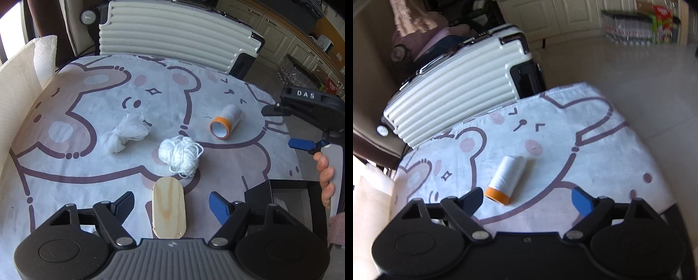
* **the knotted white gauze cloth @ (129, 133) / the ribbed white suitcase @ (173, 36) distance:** 32.6 cm
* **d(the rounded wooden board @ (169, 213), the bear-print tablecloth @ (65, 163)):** 19.1 cm
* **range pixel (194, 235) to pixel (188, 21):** 48.4 cm
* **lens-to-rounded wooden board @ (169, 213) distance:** 20.7 cm
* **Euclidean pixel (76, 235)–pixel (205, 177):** 23.5 cm
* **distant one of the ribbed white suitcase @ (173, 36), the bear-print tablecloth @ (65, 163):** The ribbed white suitcase
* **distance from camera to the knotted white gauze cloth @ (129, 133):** 23.5 cm
